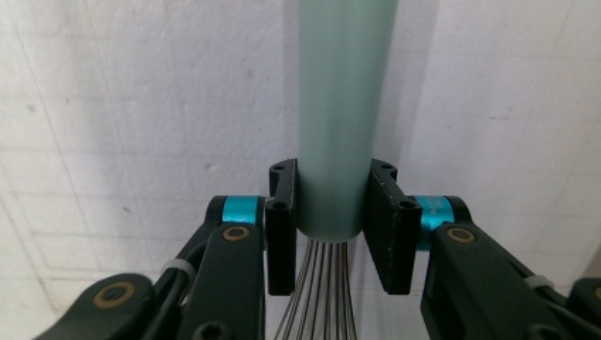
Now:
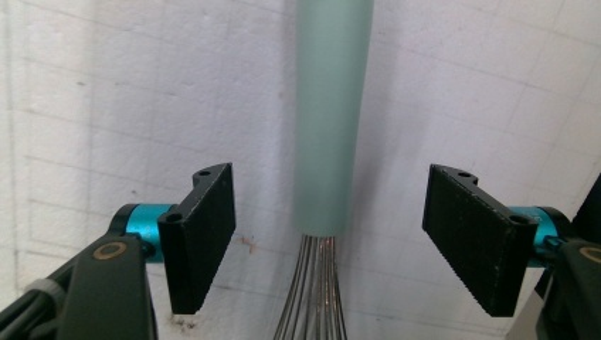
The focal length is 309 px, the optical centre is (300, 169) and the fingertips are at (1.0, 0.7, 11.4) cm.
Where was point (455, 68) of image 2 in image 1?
out of view
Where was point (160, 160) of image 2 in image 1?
[141, 173]
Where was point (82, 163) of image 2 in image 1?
[66, 189]
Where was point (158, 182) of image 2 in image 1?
[146, 195]
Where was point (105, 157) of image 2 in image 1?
[85, 179]
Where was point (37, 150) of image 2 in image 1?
[19, 185]
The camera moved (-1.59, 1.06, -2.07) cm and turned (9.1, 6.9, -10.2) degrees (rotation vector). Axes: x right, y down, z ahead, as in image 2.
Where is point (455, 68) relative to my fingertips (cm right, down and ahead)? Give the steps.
Same point in image 1: out of view, so can't triangulate
Depth ≈ 12.0 cm
Right of the camera = (x - centre x) * depth / focal length = (455 - 300) * 12.0 / 309 = 6.0 cm
Down from the camera = (y - centre y) * depth / focal length = (68 - 169) * 12.0 / 309 = -3.9 cm
From the fingertips = (right, down, depth) - fingertips = (6.0, -3.9, 12.0) - (1.0, 0.7, 11.4) = (5.0, -4.6, 0.6) cm
If I closed now, would that point be between the fingertips? no
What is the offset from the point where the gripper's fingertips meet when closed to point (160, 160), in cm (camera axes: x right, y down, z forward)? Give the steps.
Same point in image 1: (141, 173)
Lens distortion: small
Corrected for the turn = (141, 173) rotated by (-9.1, -6.9, 10.2) degrees = (87, 190)
Parallax in x = 87 - 160 = -73 px
Pixels from centre = 87 - 300 = -213 px
Depth = (focal length * move right - pixels from centre * move ahead) / parallax = (309 * (-1.59) - (-213) * (-2.07)) / (-73) = (-491.31 - 440.91) / (-73) = -932.22 / (-73) = 12.8 cm
Right of the camera = (x - centre x) * depth / focal length = (160 - 300) * 12.8 / 309 = -5.8 cm
Down from the camera = (y - centre y) * depth / focal length = (160 - 169) * 12.8 / 309 = -0.4 cm
From the fingertips = (right, down, depth) - fingertips = (-5.8, -0.4, 12.8) - (1.0, 0.7, 11.4) = (-6.8, -1.1, 1.4) cm
If I closed now, would that point be between the fingertips? no
